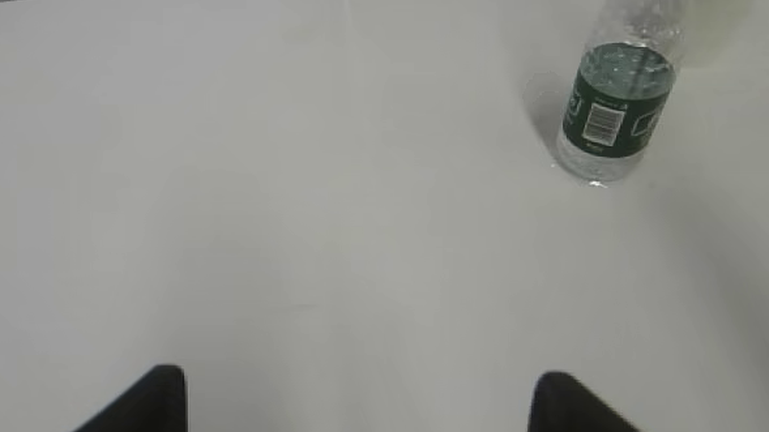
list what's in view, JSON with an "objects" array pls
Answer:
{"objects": ["clear plastic bottle with green label", "white surface", "two black gripper fingertips"]}
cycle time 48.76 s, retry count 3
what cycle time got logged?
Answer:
48.76 s
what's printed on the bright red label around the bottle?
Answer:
The label is dark green, not red, and it has a white barcode on it.
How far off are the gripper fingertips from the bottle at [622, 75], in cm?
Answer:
36 cm
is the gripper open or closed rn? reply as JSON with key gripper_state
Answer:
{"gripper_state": "open"}
